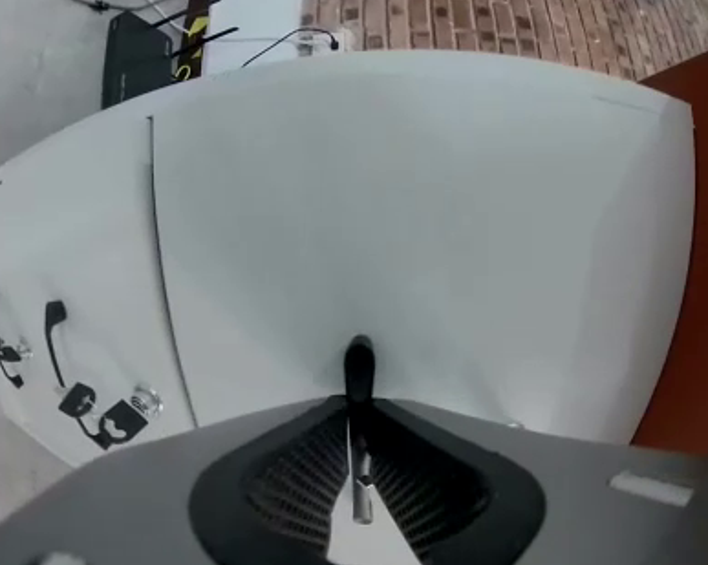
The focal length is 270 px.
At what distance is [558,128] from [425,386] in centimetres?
13.5

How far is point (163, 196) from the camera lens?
0.12 meters

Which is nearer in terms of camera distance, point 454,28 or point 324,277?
point 324,277

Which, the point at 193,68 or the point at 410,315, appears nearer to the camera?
the point at 410,315

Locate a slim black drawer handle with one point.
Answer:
[357,359]

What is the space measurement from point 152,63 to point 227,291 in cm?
74.8

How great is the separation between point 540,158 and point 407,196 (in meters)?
0.06

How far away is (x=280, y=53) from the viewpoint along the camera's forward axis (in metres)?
0.58

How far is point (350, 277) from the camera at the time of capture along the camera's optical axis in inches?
4.66

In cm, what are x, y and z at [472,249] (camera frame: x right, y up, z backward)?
(5.0, 1.4, -11.1)

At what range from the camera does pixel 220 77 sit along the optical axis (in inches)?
4.18

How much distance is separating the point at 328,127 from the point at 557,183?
0.10m

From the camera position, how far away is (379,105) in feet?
0.34

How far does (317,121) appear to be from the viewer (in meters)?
0.11

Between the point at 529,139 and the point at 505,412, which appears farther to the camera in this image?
the point at 505,412

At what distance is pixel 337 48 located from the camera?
58.6 centimetres

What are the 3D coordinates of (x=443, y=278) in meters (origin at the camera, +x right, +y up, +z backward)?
(0.038, 0.001, -0.115)

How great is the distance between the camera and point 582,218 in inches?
4.05
